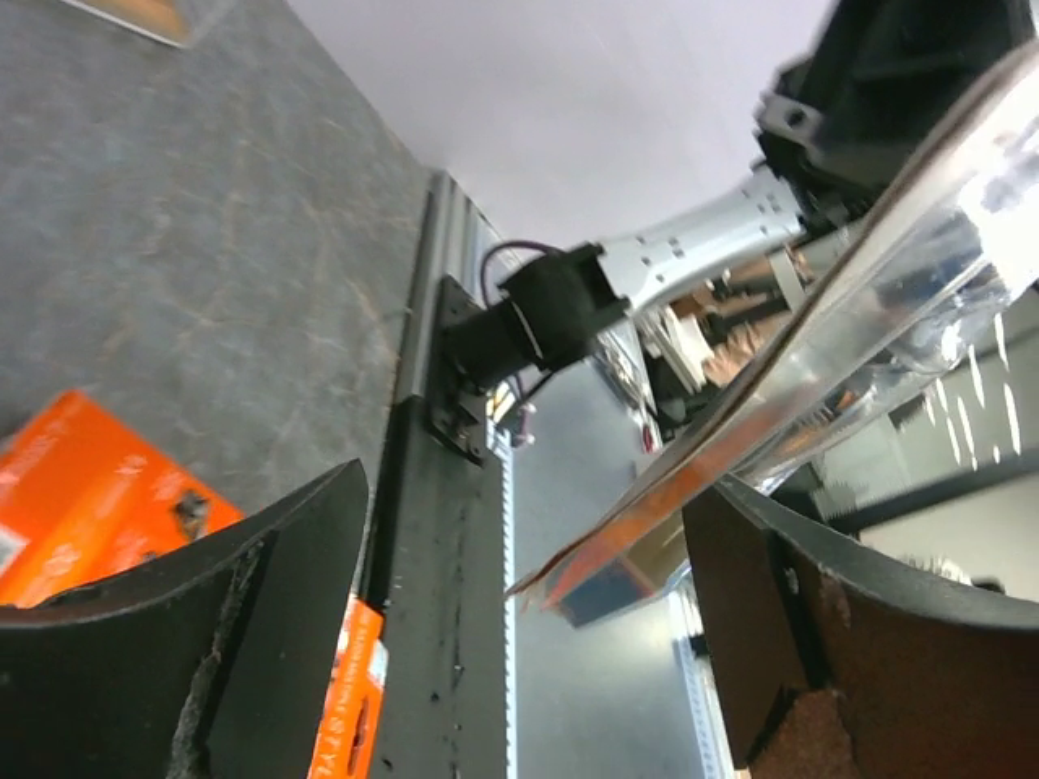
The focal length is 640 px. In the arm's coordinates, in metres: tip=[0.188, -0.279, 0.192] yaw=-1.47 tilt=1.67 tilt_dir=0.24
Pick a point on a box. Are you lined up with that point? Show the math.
Box: pixel (94, 502)
Spot straight below the gripper: (99, 684)
Gap right in the picture ≈ -0.040 m
Gap up in the picture ≈ 0.042 m
Picture right, in the arm's axes = (cos(yaw), sin(yaw)) = (cos(-1.47), sin(-1.47)) = (0.101, -0.995)
Picture up, in the arm's axes = (-sin(yaw), cos(yaw)) = (0.995, 0.101)
Move = gap right × picture right + gap up × picture up = -0.040 × (0.101, -0.995) + 0.042 × (0.995, 0.101) = (0.038, 0.044) m
New position = tip + move = (0.188, -0.279) + (0.038, 0.044) = (0.226, -0.235) m
Distance to move = √(0.038² + 0.044²) = 0.058 m
Lined up (within 0.02 m)? 0.058 ≥ 0.02, so no
